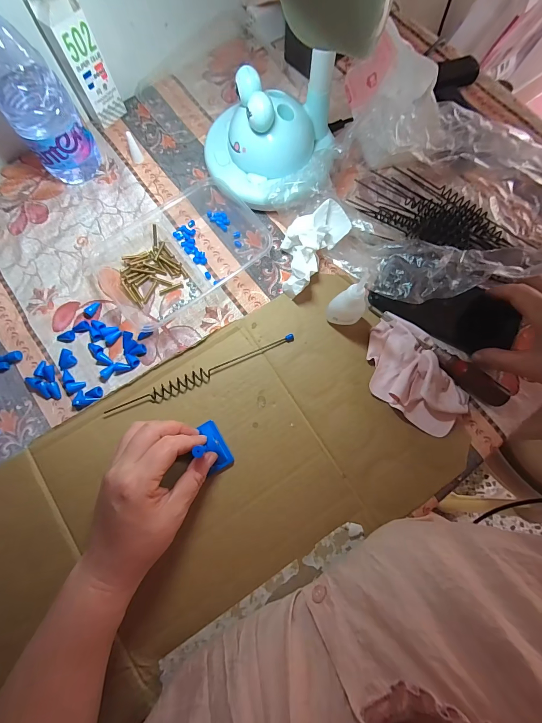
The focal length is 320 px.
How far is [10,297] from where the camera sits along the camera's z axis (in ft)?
1.147

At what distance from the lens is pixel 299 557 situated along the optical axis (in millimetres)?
288

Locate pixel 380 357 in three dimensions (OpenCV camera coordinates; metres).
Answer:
(0.110, -0.004, 0.324)

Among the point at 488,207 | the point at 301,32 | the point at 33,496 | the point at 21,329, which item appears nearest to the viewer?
the point at 301,32

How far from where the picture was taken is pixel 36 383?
1.042 feet

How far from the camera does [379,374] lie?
0.321 metres

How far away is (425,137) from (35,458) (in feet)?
1.571

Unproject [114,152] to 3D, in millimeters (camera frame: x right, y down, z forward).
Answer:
(-193, -259, 398)

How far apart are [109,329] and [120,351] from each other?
0.027 metres

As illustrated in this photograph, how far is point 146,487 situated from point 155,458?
0.85 inches

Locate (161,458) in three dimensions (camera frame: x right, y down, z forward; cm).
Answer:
(-8.4, 7.5, 24.7)

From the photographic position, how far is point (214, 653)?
237 millimetres

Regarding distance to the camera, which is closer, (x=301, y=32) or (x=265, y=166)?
(x=301, y=32)

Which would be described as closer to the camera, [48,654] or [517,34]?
[48,654]

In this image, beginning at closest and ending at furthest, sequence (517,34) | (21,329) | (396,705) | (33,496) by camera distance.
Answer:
(396,705)
(33,496)
(21,329)
(517,34)

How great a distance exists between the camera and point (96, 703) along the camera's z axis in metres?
0.239

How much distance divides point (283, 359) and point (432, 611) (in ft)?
0.727

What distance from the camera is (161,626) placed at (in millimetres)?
277

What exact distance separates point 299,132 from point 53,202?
29.7 cm

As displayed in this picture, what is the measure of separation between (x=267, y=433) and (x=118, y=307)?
0.678ft

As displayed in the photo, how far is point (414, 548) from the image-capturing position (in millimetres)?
236

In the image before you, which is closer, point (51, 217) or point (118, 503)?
point (118, 503)

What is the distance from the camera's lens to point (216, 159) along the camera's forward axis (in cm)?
35.9
